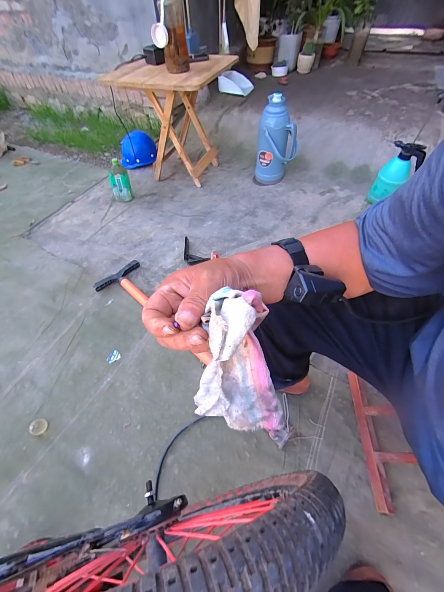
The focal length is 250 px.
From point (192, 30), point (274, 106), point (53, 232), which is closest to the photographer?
point (274, 106)

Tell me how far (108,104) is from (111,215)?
134.0 centimetres

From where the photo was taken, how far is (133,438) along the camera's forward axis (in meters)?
0.68

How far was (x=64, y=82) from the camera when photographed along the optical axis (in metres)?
1.93

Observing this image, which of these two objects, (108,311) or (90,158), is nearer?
(108,311)

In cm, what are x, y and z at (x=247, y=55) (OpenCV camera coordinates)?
(22.1, -209.4, 208.5)

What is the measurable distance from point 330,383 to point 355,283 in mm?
542

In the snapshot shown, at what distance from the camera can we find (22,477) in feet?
2.05

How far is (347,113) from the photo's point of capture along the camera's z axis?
5.153 feet

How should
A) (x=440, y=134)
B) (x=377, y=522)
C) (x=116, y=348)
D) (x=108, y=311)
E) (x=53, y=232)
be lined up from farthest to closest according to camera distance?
1. (x=440, y=134)
2. (x=53, y=232)
3. (x=108, y=311)
4. (x=116, y=348)
5. (x=377, y=522)

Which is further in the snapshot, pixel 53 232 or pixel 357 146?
pixel 357 146

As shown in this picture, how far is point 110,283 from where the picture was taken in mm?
983

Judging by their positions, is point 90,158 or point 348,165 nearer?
point 348,165

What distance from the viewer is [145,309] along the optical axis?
23.0cm

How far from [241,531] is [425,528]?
669 mm

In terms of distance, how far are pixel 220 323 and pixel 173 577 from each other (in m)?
0.17

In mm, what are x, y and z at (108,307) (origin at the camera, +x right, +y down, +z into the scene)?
(-440, 40, 943)

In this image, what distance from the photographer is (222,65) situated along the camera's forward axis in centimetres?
105.2

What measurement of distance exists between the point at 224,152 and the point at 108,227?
0.97 m

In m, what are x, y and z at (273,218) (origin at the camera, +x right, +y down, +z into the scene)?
(0.253, -0.384, 1.209)

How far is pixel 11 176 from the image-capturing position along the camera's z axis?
1.49m

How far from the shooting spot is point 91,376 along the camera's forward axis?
773 millimetres

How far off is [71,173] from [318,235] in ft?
5.54
